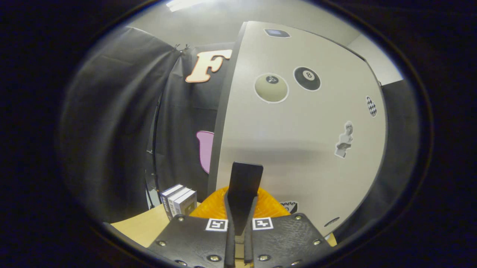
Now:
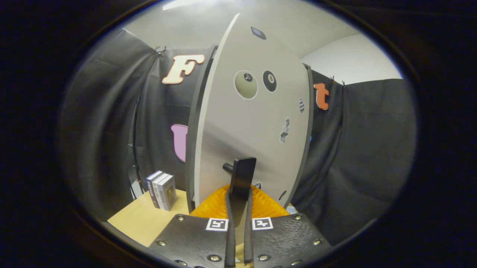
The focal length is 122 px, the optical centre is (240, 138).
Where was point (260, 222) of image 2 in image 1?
on the gripper
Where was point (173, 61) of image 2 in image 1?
[197, 58]
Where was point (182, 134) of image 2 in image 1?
[208, 142]
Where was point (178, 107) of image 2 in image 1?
[204, 110]
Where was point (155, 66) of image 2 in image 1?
[177, 64]
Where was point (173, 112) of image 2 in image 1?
[199, 115]
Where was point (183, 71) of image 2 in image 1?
[209, 68]
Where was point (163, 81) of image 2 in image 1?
[187, 80]
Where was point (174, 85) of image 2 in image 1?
[199, 84]
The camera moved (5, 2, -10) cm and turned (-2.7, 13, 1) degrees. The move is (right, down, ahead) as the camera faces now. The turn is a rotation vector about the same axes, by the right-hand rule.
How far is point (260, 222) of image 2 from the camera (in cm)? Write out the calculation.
Match in image 1: it moves with the camera, so can't triangulate
Estimated depth ≈ 6.8 cm
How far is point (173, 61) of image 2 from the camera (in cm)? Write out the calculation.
Match in image 1: (197, 58)
Lens distortion: too large to triangulate
Estimated depth ≈ 60.0 cm
